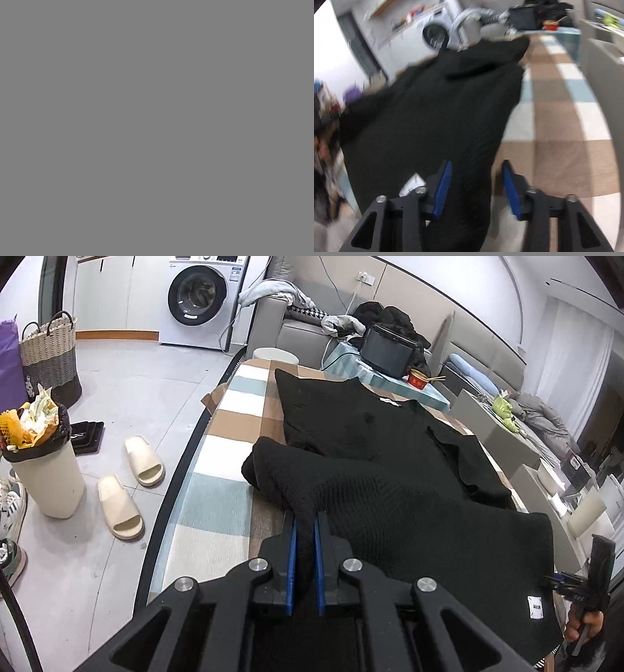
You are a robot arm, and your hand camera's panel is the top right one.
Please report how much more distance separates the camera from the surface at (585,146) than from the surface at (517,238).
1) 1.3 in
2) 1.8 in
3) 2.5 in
1) 1.3 in
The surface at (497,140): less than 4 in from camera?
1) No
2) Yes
1) No
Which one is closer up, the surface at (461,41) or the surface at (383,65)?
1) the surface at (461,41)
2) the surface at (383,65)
1) the surface at (461,41)
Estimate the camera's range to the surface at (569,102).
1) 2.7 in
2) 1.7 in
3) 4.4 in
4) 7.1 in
4) 7.1 in
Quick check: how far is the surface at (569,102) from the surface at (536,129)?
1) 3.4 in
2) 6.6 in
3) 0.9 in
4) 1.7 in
1) 3.4 in
